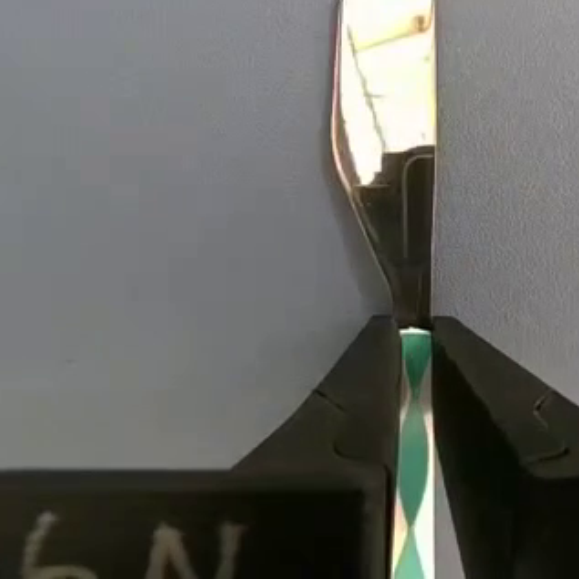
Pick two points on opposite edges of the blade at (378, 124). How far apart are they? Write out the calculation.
Physical size: about 1.7 cm
Endpoints: (333, 124), (435, 124)
Apparent size = 435 - 333 = 102 px
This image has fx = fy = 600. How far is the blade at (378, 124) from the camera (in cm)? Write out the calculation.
Distance from the camera = focal length * physical size / apparent size = 600 * 1.7 / 102 = 10.0 cm
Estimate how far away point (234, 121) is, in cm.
10.0
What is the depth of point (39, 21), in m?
0.098
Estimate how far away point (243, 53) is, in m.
0.099
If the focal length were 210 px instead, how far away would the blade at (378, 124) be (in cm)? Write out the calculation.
Distance from the camera = focal length * physical size / apparent size = 210 * 1.7 / 102 = 3.5 cm
